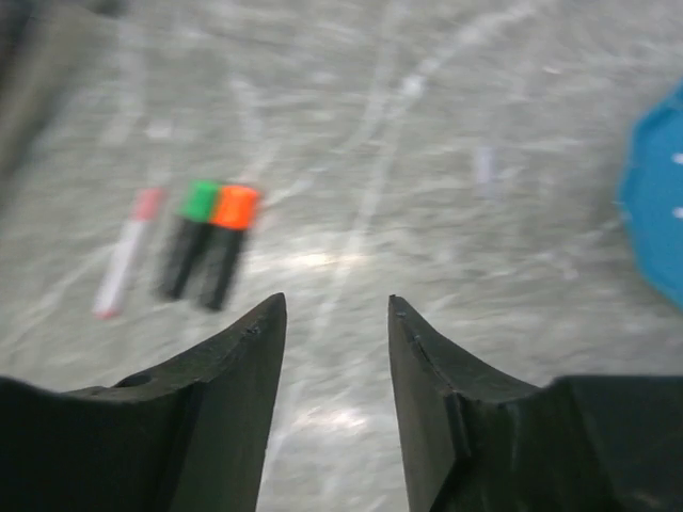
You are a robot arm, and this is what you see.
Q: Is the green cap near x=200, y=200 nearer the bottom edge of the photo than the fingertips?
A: No.
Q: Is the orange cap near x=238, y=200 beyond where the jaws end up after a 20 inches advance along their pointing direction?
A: No.
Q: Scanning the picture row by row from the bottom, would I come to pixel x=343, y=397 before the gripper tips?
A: Yes.
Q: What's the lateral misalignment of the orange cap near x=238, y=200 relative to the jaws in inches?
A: 3.4 inches left.
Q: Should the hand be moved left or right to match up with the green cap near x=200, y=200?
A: Left.
